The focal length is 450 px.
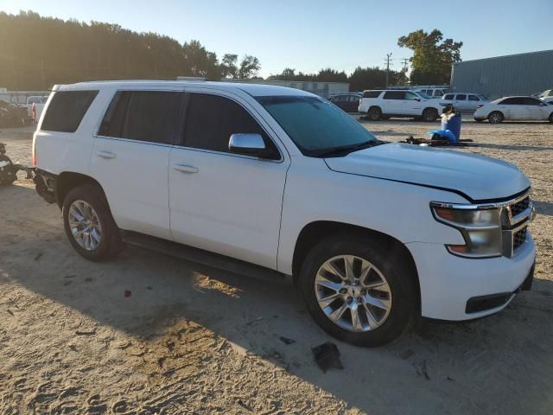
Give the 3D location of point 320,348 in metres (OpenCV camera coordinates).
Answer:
(0.32, 1.04, 3.28)

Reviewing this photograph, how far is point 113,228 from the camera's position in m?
4.66

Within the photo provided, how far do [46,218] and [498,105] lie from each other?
24.2m

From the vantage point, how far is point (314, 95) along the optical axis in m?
4.58

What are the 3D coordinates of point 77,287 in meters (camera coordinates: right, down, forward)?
(-1.92, 0.77, 4.31)

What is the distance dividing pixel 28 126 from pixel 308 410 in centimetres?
2812

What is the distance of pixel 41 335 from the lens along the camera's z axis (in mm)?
3457

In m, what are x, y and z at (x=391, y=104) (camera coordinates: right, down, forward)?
(6.97, -6.24, 27.00)

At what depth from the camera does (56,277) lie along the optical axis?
4523 mm

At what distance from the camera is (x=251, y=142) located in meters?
3.35

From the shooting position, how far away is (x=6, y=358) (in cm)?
316

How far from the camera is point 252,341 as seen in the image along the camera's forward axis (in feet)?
11.2

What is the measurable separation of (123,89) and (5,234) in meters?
2.84

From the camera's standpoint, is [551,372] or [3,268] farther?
[3,268]

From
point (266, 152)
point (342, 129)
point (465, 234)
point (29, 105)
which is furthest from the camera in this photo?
point (29, 105)

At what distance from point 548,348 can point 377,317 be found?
1290 mm

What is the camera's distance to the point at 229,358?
3180mm

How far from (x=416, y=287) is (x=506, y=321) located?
120 cm

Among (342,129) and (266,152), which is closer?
(266,152)

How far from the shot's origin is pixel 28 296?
410 centimetres

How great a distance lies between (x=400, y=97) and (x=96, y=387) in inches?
1043

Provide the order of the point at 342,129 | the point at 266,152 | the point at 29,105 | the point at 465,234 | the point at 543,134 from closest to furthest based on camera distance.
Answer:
the point at 465,234
the point at 266,152
the point at 342,129
the point at 543,134
the point at 29,105

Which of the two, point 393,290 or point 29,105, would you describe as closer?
point 393,290
